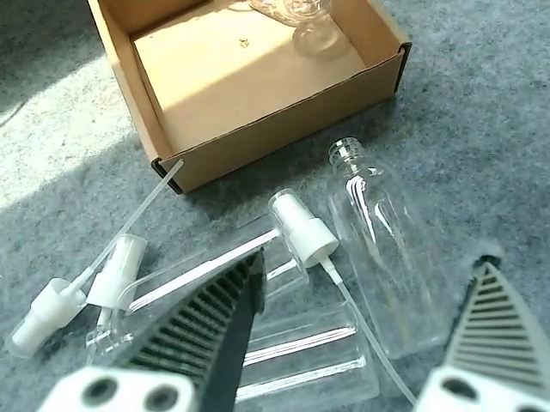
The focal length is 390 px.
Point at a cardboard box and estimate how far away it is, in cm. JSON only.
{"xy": [220, 89], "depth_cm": 26.5}
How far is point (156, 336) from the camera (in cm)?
9.2
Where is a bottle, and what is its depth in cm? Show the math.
Position in the image: (379, 227)
Opposite edges: (344, 139), (426, 347)
Apparent size = √((426 - 344)² + (347 - 139)²) = 224 px
True size ≈ 12.3 cm
Distance from the camera = focal length × true size / apparent size = 390 × 12.3 / 224 = 21.4 cm
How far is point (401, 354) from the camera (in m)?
0.19
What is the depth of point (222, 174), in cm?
23.5
